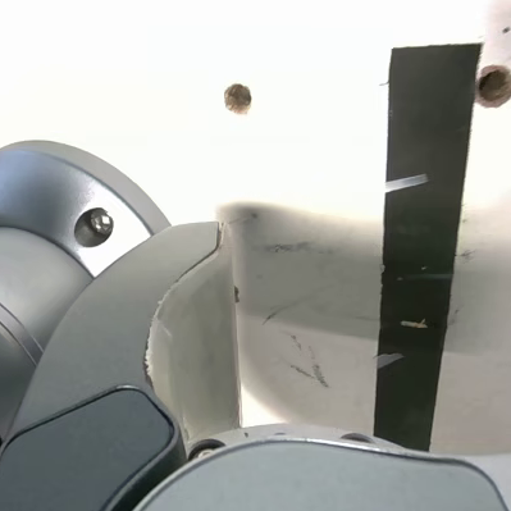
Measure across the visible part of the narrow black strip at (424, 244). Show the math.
Real size ≈ 2.0 cm
Edges: (384, 239), (455, 248)
Size in pixels = √((455 - 384)² + (248 - 239)²) = 72 px
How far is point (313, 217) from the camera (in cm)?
15.4
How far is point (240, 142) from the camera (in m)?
0.149
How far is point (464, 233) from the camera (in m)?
0.140
